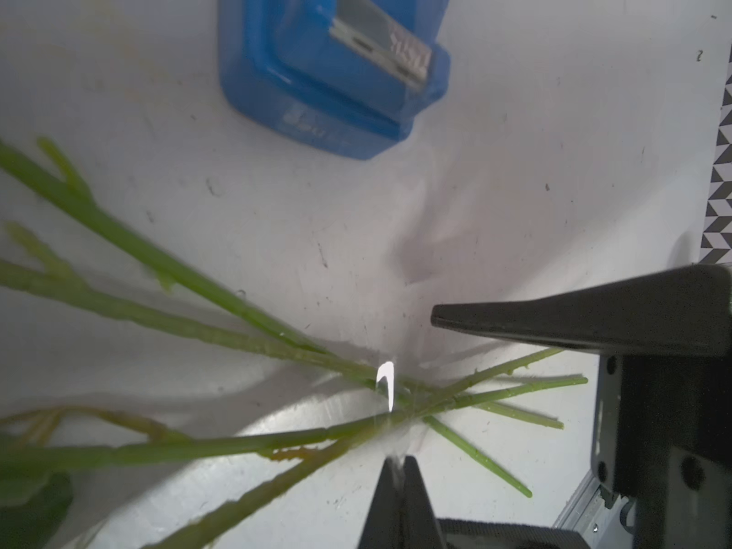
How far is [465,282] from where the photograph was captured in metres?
0.16

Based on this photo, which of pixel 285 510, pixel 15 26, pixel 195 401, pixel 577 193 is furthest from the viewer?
pixel 577 193

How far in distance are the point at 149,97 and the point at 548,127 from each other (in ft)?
0.66

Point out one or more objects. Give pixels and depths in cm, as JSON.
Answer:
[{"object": "tape", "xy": [314, 95], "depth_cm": 7.9}, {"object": "stems", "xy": [205, 449], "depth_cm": 9.9}]

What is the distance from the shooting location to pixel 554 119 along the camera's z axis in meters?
0.19

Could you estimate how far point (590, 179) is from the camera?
225mm

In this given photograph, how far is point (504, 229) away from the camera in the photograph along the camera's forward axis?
6.85 inches

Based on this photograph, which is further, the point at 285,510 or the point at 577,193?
the point at 577,193

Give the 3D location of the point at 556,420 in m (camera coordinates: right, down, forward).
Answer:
(0.160, 0.114, 0.252)

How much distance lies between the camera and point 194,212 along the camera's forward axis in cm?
8.7

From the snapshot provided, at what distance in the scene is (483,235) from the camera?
164 millimetres

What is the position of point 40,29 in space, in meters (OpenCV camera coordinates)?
(-0.069, -0.048, 0.067)

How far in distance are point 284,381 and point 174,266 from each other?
52 millimetres

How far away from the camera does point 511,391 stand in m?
0.21

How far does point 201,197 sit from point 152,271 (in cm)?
2.3

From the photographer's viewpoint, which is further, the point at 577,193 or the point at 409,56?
the point at 577,193

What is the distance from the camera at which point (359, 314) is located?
126mm

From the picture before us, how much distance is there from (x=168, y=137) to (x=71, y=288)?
42mm
